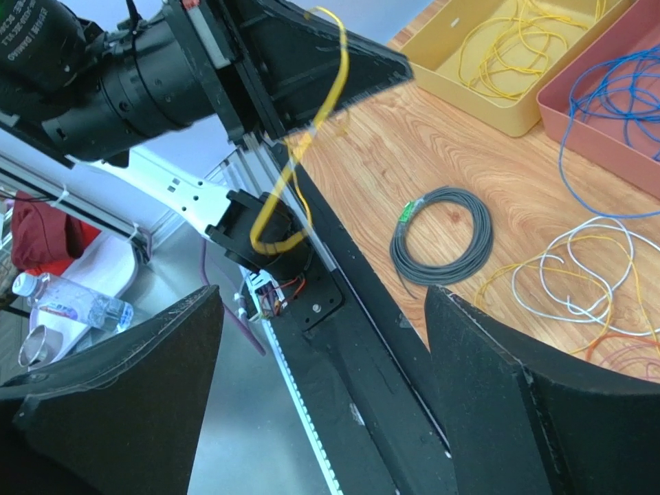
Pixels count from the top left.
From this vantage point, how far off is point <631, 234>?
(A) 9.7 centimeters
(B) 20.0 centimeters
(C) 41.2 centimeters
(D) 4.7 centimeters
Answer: C
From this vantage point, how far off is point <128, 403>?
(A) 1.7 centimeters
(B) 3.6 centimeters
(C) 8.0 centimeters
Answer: C
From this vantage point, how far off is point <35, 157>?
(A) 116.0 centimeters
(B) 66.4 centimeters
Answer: B
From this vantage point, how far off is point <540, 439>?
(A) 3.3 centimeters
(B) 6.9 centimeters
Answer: B
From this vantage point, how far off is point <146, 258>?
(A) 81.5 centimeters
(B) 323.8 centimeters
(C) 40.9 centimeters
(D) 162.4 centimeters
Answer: A
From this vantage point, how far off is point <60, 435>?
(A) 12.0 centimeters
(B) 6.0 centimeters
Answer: B
